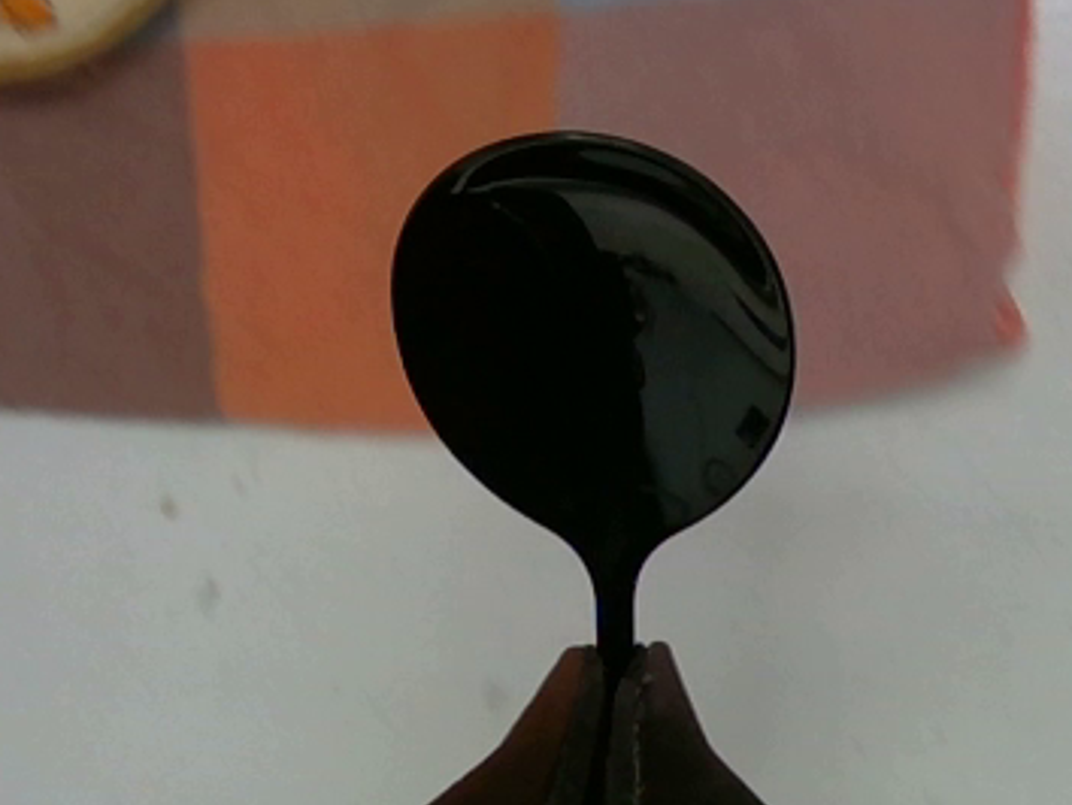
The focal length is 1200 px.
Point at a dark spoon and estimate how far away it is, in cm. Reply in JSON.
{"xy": [592, 313], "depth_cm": 11.6}
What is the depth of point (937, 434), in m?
0.279
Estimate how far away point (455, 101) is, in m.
0.277
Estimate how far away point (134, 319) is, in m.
0.313
